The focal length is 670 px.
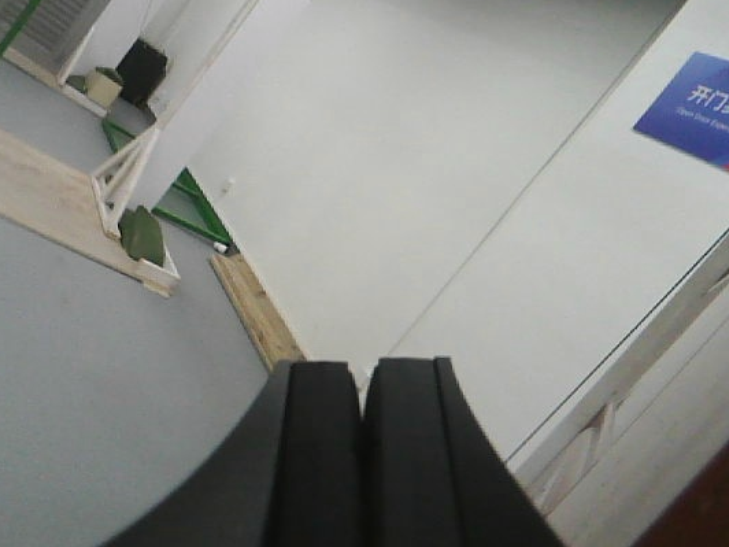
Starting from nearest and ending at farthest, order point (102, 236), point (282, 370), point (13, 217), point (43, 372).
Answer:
point (282, 370)
point (43, 372)
point (13, 217)
point (102, 236)

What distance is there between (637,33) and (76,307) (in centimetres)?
260.2

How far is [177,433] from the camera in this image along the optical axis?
241.0 centimetres

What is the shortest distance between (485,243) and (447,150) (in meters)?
0.845

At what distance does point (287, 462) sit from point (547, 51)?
11.275 feet

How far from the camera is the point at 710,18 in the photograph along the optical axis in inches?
79.05

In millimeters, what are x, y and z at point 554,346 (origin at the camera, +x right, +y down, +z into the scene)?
(587, 224, 2120)

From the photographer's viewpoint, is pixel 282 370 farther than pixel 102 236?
No

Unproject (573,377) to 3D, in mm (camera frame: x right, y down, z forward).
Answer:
(652, 324, 2148)

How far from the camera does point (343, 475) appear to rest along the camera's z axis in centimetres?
9.3

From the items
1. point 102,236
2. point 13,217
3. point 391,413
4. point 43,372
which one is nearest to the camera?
point 391,413

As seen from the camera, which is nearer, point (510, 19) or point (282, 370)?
point (282, 370)

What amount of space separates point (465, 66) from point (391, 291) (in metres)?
1.271

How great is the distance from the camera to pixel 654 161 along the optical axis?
2.019 metres

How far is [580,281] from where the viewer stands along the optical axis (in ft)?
6.884

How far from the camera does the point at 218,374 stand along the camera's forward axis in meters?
3.026

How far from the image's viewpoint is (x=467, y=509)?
85 millimetres

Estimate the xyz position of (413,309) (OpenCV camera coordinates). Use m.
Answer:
(0.235, 0.172, 3.284)

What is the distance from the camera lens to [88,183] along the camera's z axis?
3.964 meters

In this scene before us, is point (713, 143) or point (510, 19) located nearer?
point (713, 143)

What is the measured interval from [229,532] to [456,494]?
0.029 meters

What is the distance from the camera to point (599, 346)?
2056 millimetres

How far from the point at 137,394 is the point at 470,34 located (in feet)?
8.194
